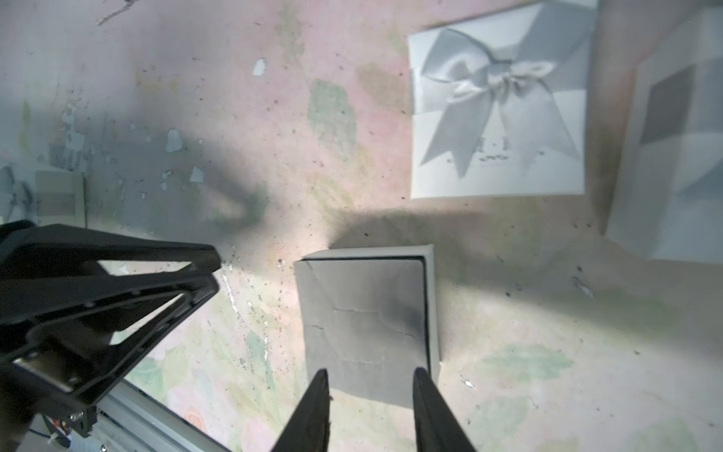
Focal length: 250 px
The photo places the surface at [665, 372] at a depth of 11.9cm.
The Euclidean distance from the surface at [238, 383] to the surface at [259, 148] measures 18.4cm.
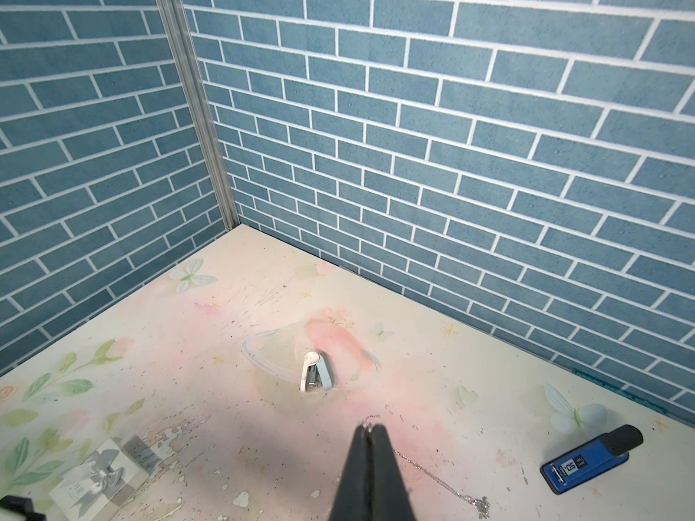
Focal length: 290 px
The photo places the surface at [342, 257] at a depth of 77.4cm.
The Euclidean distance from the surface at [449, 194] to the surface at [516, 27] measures 23.2cm.
